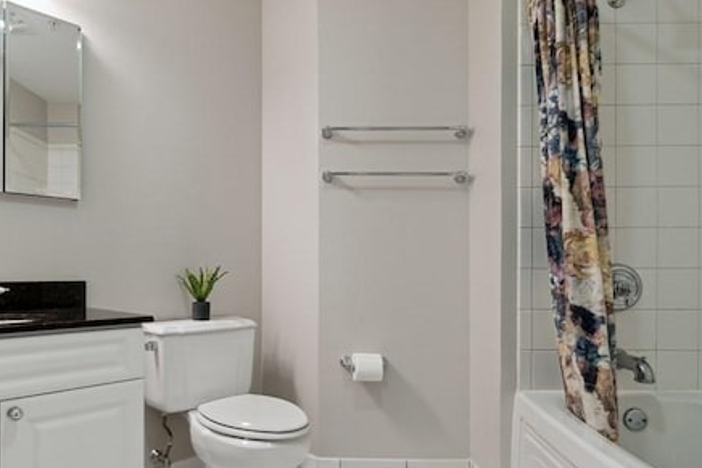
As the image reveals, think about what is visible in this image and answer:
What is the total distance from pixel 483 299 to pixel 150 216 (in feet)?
4.94

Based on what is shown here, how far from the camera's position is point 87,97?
1803mm

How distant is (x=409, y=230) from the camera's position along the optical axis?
88.3 inches

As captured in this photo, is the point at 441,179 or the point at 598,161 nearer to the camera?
the point at 598,161

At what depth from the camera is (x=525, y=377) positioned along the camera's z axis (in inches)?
73.3

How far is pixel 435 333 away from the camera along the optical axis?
7.25 feet

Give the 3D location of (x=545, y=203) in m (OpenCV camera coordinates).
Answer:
(0.68, -0.10, 1.75)

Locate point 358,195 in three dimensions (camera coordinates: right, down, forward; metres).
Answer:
(0.02, -0.18, 2.24)

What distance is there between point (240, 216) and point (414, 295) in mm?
946

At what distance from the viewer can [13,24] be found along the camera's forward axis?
5.27 feet

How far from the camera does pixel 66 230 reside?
5.54 feet

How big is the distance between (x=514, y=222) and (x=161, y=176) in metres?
1.52

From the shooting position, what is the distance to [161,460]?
6.15 feet

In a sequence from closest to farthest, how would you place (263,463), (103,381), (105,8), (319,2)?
1. (103,381)
2. (263,463)
3. (105,8)
4. (319,2)

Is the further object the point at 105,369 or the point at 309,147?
the point at 309,147

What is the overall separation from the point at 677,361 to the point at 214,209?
6.79 ft

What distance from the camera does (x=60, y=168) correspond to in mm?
1680

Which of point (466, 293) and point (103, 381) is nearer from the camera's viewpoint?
point (103, 381)

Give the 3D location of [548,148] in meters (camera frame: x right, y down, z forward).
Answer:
(0.67, -0.29, 1.72)

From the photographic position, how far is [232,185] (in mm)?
2297

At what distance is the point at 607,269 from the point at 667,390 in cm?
70

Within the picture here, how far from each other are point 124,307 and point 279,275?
2.52ft

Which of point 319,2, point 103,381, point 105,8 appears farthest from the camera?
point 319,2
